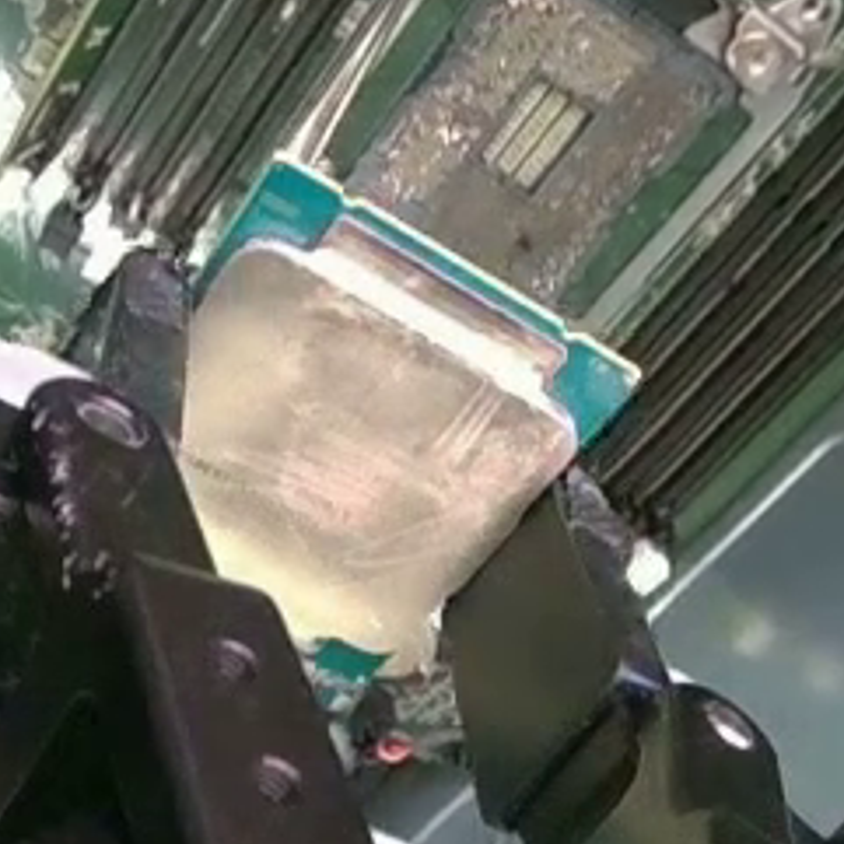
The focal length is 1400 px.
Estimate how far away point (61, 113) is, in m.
0.264
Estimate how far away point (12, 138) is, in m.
0.269
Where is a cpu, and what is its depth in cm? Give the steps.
Pixel: (369, 443)
Opposite edges: (186, 326), (506, 535)
Size in the image = √((506 − 186)² + (535 − 326)²) = 382 px
Real size ≈ 4.2 cm
Depth = focal length × real size ÷ size in the image = 1400 × 4.2 ÷ 382 = 15.4 cm
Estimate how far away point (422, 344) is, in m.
0.138
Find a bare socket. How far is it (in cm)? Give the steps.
Pixel: (544, 117)
Opposite edges: (456, 32), (657, 178)
Size in the image = √((657 − 456)² + (178 − 32)²) = 248 px
Real size ≈ 4.9 cm
Depth = focal length × real size ÷ size in the image = 1400 × 4.9 ÷ 248 = 27.7 cm
